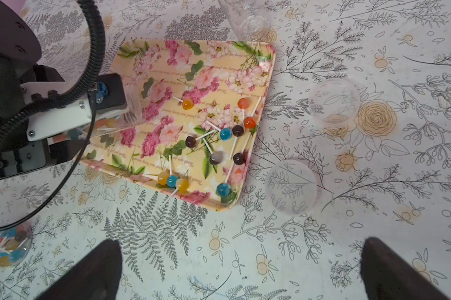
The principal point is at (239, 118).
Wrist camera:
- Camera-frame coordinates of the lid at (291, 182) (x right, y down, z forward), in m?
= (0.059, 0.071, 0.277)
